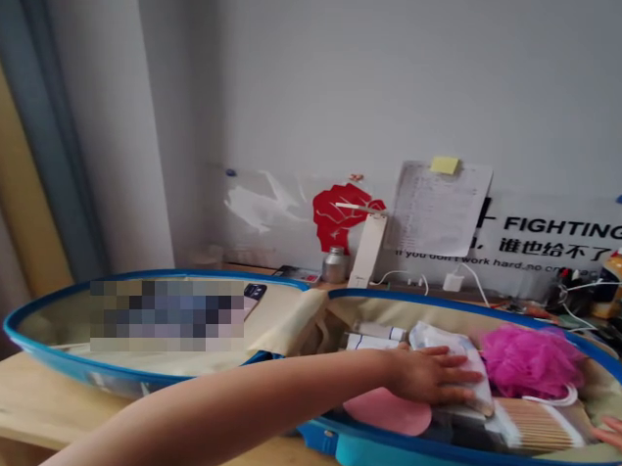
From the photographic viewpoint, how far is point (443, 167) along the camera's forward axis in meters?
0.694

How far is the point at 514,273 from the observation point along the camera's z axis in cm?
75.8

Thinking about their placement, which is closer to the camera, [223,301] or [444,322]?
[444,322]

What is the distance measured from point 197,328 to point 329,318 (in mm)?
288

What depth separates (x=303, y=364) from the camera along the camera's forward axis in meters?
0.265

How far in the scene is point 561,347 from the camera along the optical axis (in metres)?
0.349

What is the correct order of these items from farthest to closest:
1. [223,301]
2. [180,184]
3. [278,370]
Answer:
1. [180,184]
2. [223,301]
3. [278,370]

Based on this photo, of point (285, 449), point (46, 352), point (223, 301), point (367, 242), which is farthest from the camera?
point (367, 242)

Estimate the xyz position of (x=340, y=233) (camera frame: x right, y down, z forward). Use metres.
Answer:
(0.085, 0.001, 0.861)

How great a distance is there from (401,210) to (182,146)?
2.063 feet

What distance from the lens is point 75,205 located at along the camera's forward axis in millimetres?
752

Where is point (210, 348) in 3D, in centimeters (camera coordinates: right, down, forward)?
(-20.0, 31.1, 63.6)

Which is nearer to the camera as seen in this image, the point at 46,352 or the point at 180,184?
the point at 46,352

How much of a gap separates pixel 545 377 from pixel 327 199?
0.650 m

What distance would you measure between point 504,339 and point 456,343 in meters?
0.090

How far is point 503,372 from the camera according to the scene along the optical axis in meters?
0.358

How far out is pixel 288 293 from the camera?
1.856 feet

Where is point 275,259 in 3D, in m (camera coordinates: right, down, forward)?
(-0.107, 0.108, 0.965)

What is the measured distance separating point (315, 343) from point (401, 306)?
0.623 feet

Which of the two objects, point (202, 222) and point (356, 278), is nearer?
point (356, 278)

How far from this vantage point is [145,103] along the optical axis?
0.674 metres

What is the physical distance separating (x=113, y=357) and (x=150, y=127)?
57.5cm

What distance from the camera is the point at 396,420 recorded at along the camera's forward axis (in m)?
0.302
